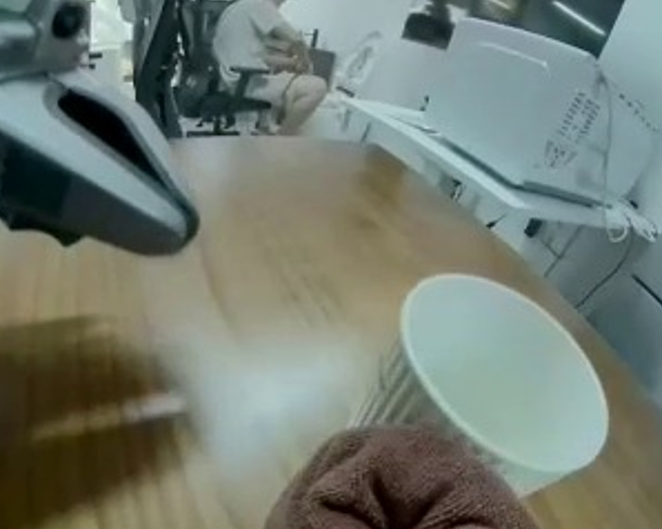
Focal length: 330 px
measured depth of the spot at pixel (214, 256): 276 millimetres
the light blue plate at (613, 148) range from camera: not visible
the spot at pixel (207, 316) distance to camera: 221 millimetres
the brown cloth at (400, 481) camera distance: 90 millimetres
mug (x, y): (509, 367)
